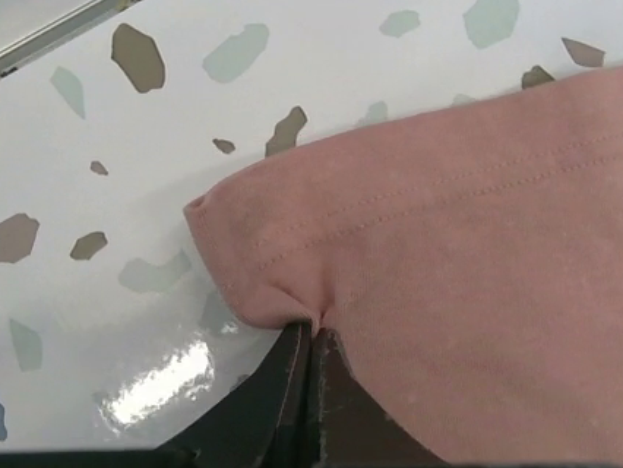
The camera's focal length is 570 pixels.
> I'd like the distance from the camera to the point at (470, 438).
About 14.8 centimeters.
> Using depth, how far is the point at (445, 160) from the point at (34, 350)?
About 12.2 centimeters.
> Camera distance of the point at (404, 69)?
About 16.1 centimeters.
